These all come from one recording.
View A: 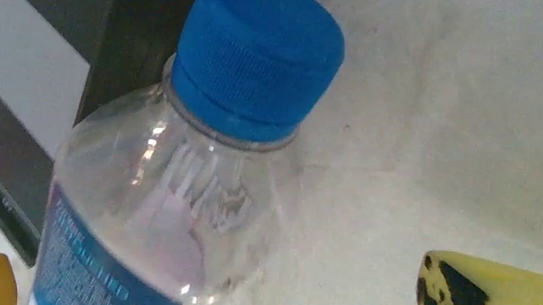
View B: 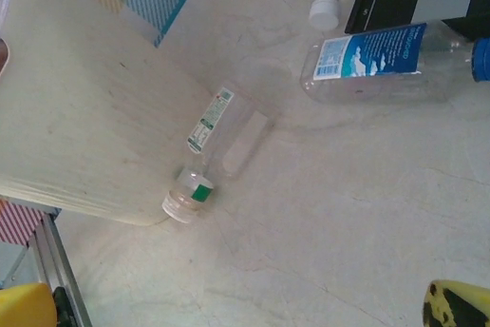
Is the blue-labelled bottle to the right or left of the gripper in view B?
right
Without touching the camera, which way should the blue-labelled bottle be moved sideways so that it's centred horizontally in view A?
right
